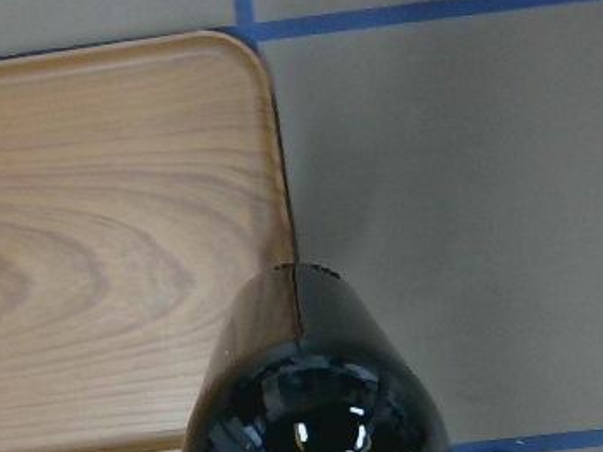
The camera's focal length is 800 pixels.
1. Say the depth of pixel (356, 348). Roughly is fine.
Around 22 cm
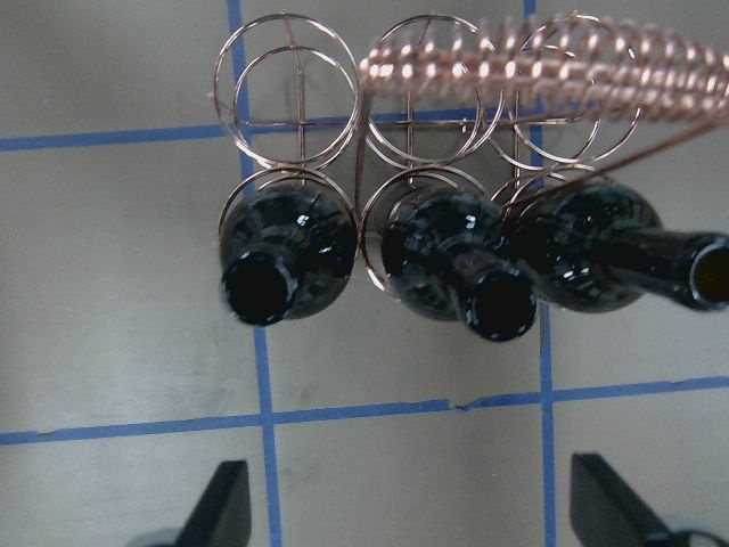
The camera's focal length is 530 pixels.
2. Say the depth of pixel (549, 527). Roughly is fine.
Around 47 cm
